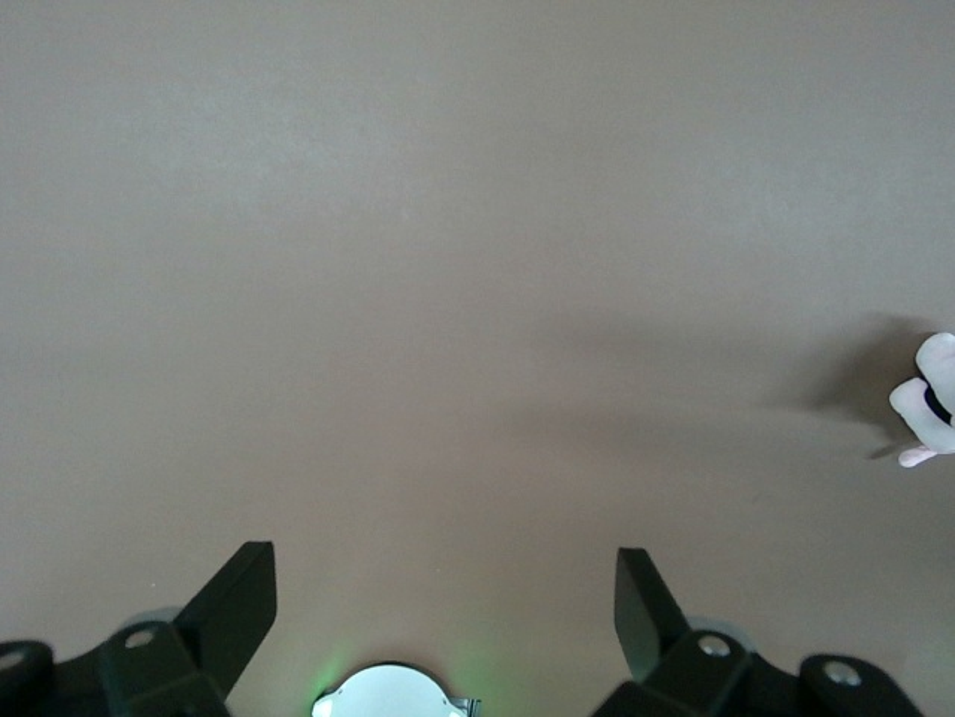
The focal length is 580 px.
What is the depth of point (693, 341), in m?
0.59
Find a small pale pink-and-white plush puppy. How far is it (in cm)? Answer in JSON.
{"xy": [922, 402], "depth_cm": 57.3}
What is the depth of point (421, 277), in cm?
57.5
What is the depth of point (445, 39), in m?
0.53
